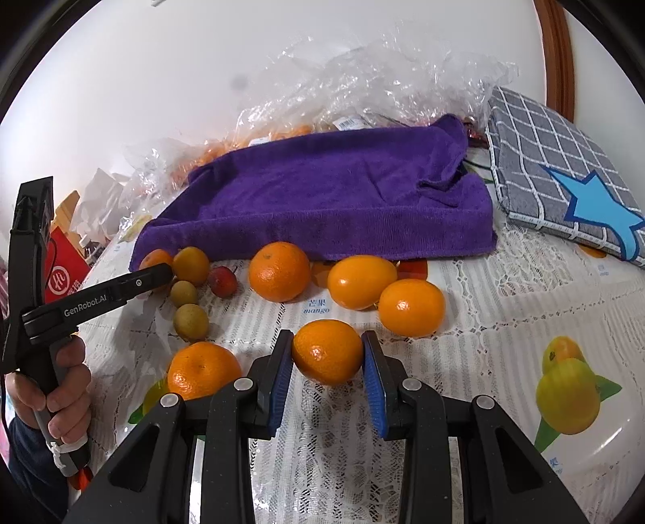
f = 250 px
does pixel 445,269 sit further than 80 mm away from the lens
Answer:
yes
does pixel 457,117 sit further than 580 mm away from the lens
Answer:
no
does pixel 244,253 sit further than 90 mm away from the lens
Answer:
yes
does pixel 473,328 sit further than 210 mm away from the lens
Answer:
no
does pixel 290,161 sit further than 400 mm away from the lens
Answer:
no
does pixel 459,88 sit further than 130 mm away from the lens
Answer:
yes
